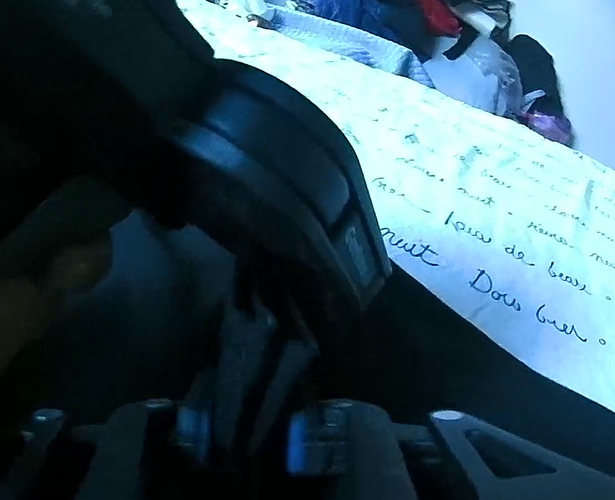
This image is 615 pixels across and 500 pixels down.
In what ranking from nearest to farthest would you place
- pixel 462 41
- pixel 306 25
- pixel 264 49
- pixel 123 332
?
pixel 123 332, pixel 264 49, pixel 306 25, pixel 462 41

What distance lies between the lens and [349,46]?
1.067 metres

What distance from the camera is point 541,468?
0.229 ft

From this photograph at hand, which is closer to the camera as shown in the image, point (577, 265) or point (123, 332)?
point (123, 332)

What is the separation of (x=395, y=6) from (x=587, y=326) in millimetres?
2102

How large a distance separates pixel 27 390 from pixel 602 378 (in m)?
0.264

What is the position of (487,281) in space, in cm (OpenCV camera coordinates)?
(10.6, 1.7, 28.1)

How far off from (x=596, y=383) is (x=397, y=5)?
2150 mm

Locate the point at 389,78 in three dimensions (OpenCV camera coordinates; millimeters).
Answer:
(124, -251, 701)

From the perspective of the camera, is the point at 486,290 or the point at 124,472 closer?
the point at 124,472

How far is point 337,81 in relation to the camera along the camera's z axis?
1.998 ft

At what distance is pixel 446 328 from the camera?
0.229 m

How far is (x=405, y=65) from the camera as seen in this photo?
43.39 inches

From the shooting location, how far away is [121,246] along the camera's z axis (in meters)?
0.216

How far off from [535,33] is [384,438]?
8.892 ft

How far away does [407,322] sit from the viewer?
22.5cm

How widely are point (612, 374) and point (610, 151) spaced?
250.9 cm

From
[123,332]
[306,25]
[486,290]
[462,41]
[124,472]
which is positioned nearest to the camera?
[124,472]

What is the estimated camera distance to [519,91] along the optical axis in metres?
2.112

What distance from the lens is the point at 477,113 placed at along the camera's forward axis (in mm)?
655

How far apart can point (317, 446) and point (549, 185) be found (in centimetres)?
46.5

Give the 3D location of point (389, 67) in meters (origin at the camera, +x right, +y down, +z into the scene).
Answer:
(0.194, -0.417, 1.086)

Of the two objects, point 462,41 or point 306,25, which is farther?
point 462,41
